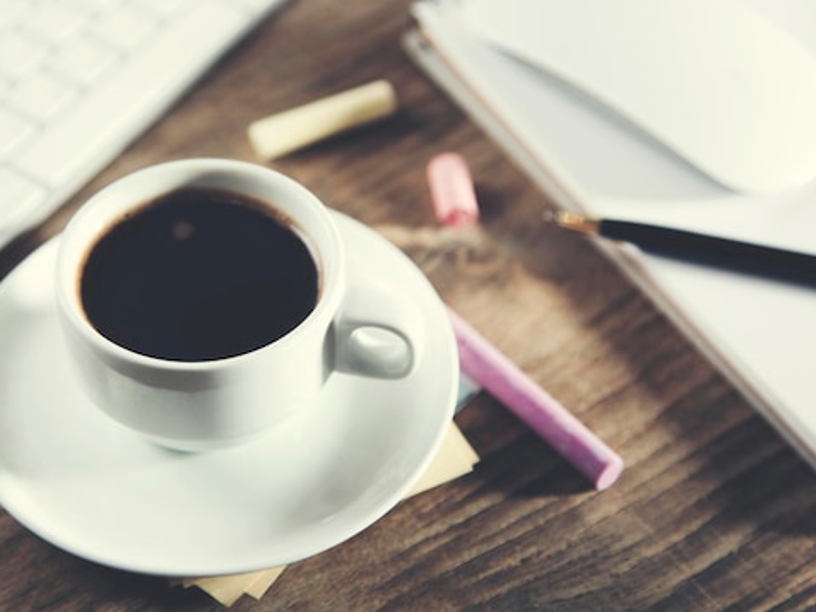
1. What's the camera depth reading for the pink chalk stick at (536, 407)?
About 16.2 inches from the camera.
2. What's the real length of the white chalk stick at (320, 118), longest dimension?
I make the white chalk stick at (320, 118) about 1.9 inches.
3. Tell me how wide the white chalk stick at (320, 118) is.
Probably around 0.5 inches.
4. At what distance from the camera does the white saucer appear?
The camera is 15.3 inches from the white saucer.
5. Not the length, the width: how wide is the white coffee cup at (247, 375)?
Close to 2.8 inches.
